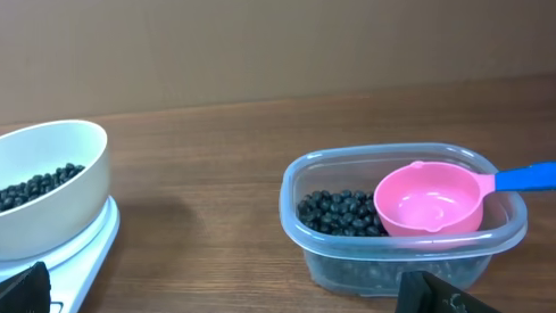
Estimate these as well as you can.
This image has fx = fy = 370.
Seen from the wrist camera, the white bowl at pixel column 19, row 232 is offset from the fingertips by 6.4 in to the left.
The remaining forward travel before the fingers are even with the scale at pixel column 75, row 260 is 7.3 in.
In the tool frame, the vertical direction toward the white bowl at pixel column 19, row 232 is down.
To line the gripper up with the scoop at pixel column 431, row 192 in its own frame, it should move 6.4 in to the right and 3.2 in down.
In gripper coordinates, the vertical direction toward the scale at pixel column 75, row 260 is down.
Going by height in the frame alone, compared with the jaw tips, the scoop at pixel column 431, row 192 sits higher.
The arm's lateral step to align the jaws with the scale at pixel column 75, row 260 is 5.5 in to the left.
